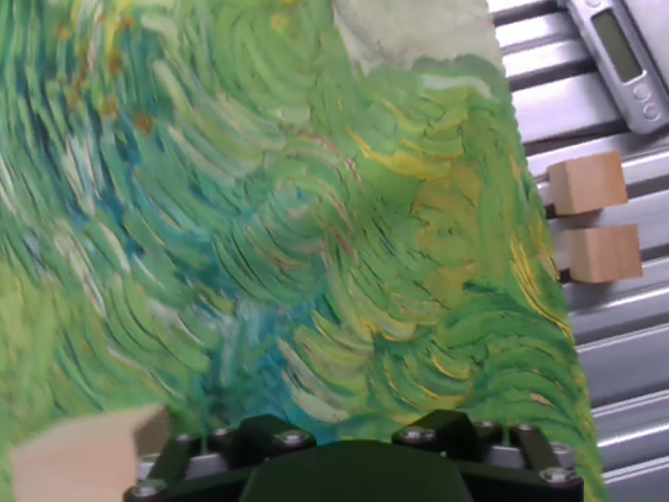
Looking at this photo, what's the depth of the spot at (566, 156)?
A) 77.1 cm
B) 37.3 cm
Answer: B) 37.3 cm
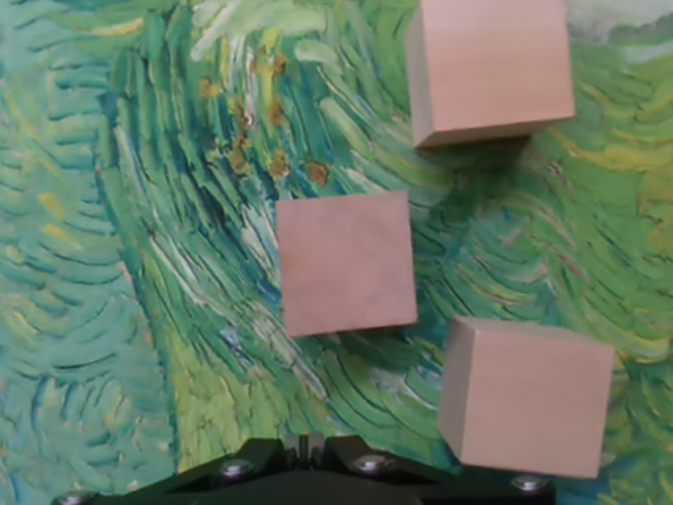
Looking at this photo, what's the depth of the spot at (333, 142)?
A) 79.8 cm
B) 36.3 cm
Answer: B) 36.3 cm
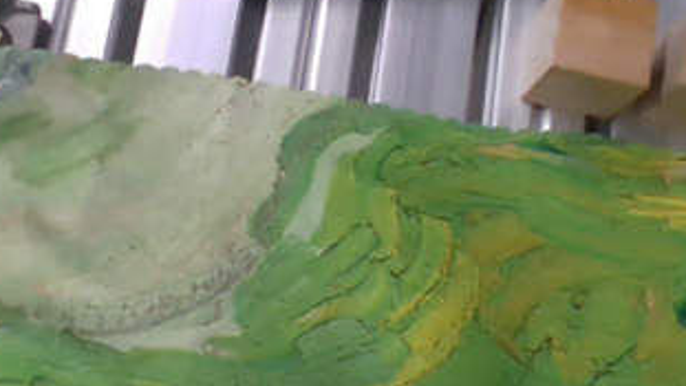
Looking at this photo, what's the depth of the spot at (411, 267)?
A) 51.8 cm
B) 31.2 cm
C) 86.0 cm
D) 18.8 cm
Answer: B) 31.2 cm
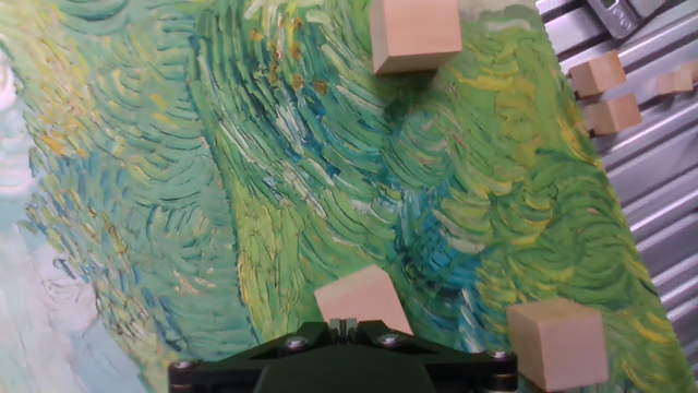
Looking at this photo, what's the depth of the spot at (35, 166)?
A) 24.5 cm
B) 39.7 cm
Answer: B) 39.7 cm
